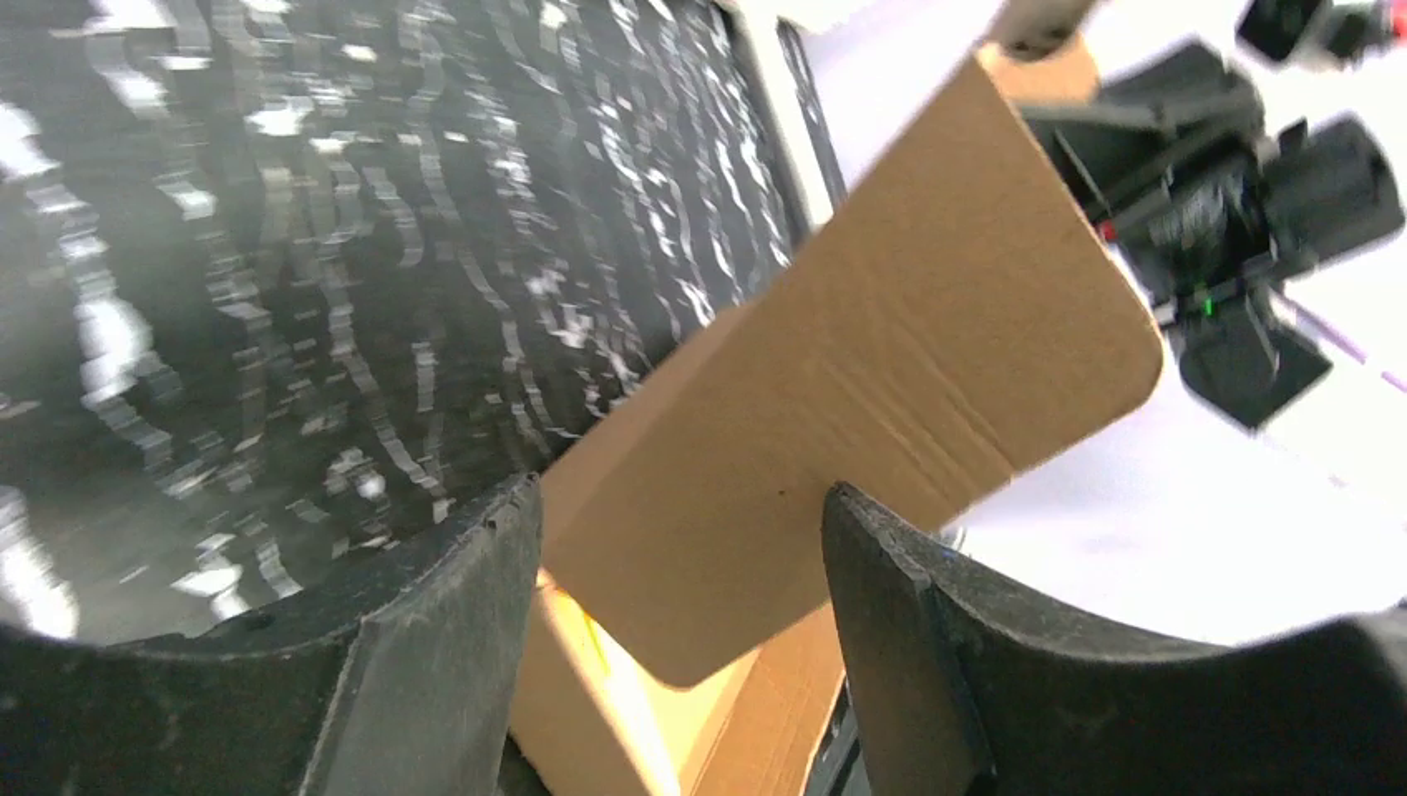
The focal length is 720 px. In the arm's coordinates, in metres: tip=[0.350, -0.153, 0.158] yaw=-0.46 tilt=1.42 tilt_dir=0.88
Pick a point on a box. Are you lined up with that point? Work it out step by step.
Box: at (944, 347)
Going straight down, the gripper lands at: (679, 490)
Error right in the picture ≈ 0.003 m
Error up in the picture ≈ 0.017 m
Picture right, in the arm's axes = (cos(yaw), sin(yaw)) = (cos(-0.46), sin(-0.46)) = (0.896, -0.444)
Picture up, in the arm's axes = (-sin(yaw), cos(yaw)) = (0.444, 0.896)
Move = error right · picture right + error up · picture up = 0.003 · (0.896, -0.444) + 0.017 · (0.444, 0.896) = (0.010, 0.014) m
New position = tip + move = (0.350, -0.153) + (0.010, 0.014) = (0.360, -0.139) m
Length of the move = √(0.010² + 0.014²) = 0.017 m
Lined up (within 0.02 m)? 0.017 < 0.02, so yes
